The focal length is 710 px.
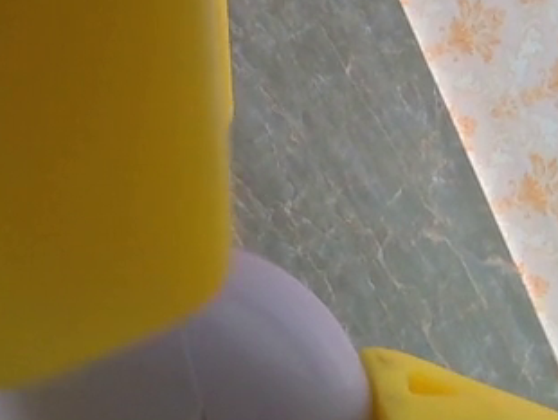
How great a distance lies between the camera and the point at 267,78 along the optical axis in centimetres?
48.6

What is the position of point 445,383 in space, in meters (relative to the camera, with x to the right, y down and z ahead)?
(0.019, 0.020, 0.087)

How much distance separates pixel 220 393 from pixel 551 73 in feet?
1.83

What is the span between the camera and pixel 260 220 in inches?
17.43

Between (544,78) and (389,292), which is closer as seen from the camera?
(389,292)

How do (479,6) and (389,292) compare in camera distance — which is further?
(479,6)

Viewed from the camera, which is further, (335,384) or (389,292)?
(389,292)

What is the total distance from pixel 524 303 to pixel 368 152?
17.7 centimetres

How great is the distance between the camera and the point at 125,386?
0.07m

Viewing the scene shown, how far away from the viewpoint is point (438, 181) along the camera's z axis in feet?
1.87

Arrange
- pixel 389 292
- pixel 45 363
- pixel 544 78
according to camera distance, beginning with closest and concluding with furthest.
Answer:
1. pixel 45 363
2. pixel 389 292
3. pixel 544 78

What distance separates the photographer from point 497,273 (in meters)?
0.58

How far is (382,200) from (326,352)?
1.468 feet

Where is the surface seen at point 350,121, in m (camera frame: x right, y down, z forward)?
(0.051, -0.066, 0.527)

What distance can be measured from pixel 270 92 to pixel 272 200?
80 mm

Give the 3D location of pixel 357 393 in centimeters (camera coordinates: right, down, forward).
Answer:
(0.8, 2.0, 8.1)

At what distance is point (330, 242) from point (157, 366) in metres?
0.40

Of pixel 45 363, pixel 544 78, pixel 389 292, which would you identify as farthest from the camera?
pixel 544 78

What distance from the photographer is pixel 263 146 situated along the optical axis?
1.524 ft

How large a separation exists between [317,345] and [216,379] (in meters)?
0.01

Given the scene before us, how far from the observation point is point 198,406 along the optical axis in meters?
0.07

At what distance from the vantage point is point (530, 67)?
1.915 feet

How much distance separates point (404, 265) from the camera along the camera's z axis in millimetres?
514
